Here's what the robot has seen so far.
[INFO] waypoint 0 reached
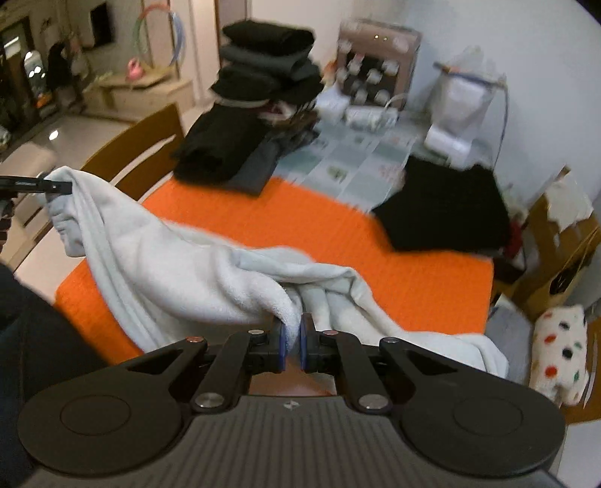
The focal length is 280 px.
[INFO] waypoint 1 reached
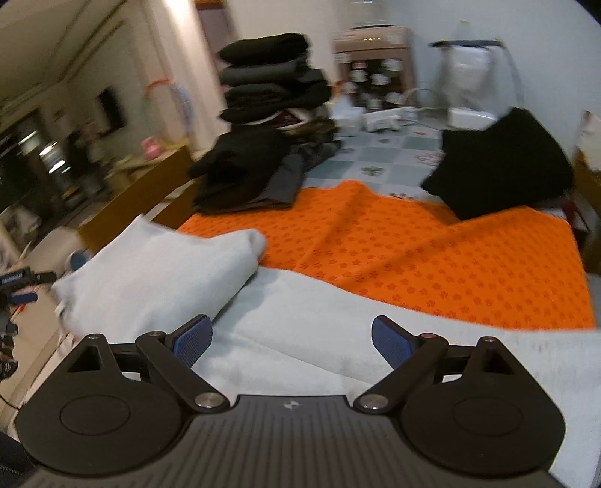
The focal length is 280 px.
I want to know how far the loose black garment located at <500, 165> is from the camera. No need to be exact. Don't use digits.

thirty-seven centimetres

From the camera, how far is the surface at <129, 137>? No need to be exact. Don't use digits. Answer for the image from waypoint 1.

three hundred twenty-four centimetres

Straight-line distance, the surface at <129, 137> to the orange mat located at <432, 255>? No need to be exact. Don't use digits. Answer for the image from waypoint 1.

four hundred fifteen centimetres

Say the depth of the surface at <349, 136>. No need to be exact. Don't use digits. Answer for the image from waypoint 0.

eighty-three centimetres

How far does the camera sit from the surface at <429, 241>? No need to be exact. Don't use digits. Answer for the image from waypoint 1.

thirty-eight centimetres

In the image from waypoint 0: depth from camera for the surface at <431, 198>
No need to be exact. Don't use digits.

fifty-two centimetres

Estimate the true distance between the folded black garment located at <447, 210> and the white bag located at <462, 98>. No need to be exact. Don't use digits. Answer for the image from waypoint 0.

forty centimetres

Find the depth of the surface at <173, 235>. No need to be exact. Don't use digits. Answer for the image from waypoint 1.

forty-nine centimetres

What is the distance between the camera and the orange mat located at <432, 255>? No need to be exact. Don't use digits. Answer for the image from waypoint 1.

thirty-seven centimetres

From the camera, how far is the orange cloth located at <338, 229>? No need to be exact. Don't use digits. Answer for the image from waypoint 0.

fifty-nine centimetres

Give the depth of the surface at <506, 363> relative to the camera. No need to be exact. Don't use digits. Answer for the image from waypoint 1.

six centimetres

